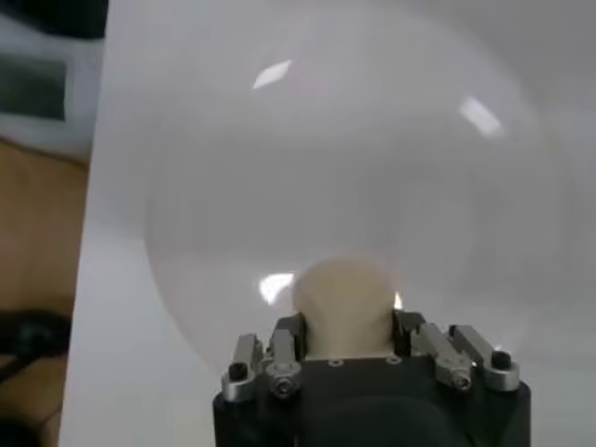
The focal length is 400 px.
Which one's nearer, pixel x=58, y=271 or pixel x=98, y=396?
A) pixel x=58, y=271
B) pixel x=98, y=396

B

Find out if pixel x=214, y=147 is farther than 0.2 meters from the camera
A) No
B) Yes

B

Estimate depth: pixel x=313, y=119.
A) 0.320 meters
B) 0.187 meters
C) 0.547 meters

A

